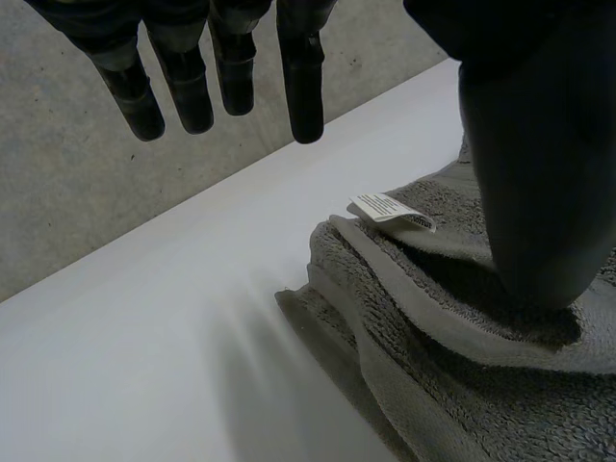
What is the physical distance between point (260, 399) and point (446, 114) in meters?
0.469

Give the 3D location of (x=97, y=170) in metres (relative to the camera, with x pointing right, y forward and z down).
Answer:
(-0.321, 0.570, -0.096)

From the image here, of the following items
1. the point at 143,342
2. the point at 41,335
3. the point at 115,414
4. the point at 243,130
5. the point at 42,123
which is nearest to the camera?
the point at 115,414

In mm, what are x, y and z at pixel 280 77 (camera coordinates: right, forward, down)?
(-48, 641, -267)

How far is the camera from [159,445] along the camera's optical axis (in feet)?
0.731

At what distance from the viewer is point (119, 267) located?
1.621 ft

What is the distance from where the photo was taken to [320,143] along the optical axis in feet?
2.031

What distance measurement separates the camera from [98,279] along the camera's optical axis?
484mm

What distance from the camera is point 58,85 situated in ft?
1.699

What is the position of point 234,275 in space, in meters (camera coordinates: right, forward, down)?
(-0.072, 0.366, 0.040)

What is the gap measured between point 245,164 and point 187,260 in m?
0.275

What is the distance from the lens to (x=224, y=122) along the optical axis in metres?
0.626

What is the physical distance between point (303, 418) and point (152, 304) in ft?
0.765

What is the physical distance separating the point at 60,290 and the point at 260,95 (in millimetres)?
422

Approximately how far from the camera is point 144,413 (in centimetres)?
25.0

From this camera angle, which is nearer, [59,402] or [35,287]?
[59,402]

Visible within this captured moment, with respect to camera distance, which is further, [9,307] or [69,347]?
[9,307]

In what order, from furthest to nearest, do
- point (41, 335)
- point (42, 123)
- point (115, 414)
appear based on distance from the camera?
point (42, 123), point (41, 335), point (115, 414)

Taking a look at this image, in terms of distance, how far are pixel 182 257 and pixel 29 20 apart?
373 millimetres

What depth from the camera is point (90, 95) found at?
0.538 m

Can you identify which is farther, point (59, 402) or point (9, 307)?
point (9, 307)

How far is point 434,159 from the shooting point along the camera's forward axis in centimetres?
43.5

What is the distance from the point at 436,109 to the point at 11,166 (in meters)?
0.617
